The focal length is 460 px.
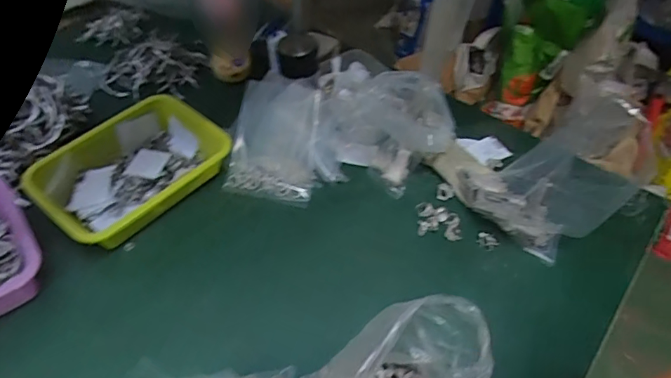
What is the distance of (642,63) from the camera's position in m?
1.44

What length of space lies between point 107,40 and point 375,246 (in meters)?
0.75

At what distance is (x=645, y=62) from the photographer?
144.5 centimetres

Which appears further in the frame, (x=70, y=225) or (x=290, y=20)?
(x=290, y=20)

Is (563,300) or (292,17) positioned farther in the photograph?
(292,17)

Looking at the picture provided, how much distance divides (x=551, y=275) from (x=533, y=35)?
1109 millimetres

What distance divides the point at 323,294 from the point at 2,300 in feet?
1.37

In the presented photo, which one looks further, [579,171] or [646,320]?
[646,320]

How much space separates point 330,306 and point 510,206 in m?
0.32

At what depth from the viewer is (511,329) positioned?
2.202 feet

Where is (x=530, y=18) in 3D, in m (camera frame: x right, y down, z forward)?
(0.759, -0.663, 1.810)

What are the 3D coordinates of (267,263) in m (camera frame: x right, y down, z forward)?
(-0.104, 0.113, 0.705)

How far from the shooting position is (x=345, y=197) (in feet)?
2.50

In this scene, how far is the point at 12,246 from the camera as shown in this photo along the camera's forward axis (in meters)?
0.67

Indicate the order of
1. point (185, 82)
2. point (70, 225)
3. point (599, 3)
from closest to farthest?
point (70, 225)
point (185, 82)
point (599, 3)

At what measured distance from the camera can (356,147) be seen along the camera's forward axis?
84.1 cm

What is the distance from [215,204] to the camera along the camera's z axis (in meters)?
0.75

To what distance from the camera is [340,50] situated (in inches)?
39.09

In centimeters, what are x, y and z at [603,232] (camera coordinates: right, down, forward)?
(40.5, 6.5, 70.3)

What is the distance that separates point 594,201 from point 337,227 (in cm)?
39.3

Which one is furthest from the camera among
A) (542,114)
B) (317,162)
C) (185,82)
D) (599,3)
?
(542,114)

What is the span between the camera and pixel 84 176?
731 mm

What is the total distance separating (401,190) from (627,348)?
3.669 ft
